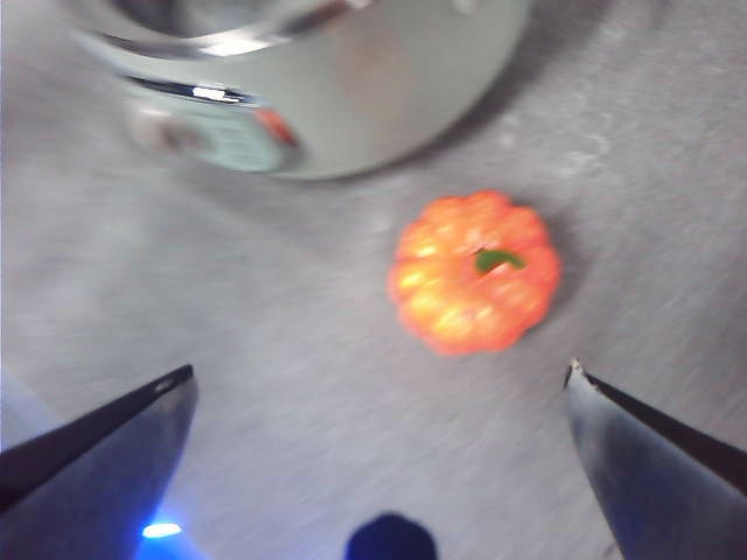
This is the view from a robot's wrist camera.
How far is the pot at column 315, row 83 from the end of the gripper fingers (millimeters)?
145 mm
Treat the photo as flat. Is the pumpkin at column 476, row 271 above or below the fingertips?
above
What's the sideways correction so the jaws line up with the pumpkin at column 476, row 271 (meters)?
0.044 m right
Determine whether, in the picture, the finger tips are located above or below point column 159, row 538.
above
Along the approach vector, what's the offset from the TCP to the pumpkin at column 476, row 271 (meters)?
0.114 m
